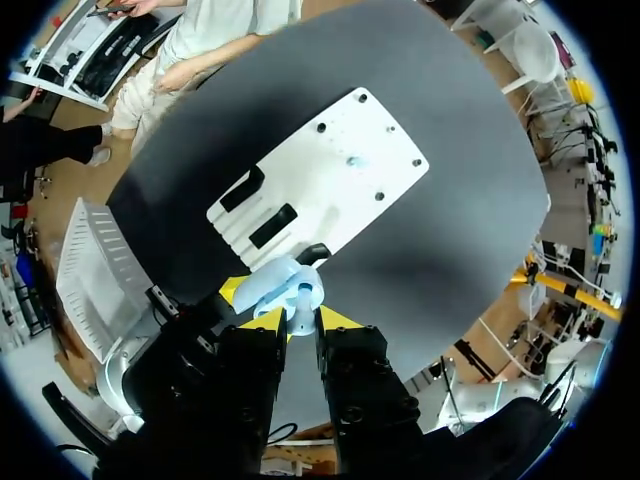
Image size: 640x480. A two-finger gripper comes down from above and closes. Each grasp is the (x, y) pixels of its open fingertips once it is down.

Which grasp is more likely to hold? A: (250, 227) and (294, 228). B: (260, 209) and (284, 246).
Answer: B

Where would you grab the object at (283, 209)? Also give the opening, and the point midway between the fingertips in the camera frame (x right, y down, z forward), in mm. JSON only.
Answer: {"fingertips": [[264, 212], [285, 237]], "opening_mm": 42, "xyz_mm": [-43, -10, 270]}

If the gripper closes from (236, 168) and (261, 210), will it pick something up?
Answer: Yes

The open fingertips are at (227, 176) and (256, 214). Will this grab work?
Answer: Yes

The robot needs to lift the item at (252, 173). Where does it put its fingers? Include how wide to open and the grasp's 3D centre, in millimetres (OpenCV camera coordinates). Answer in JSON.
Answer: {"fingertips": [[236, 178], [256, 203]], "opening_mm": 44, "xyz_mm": [-81, -56, 265]}

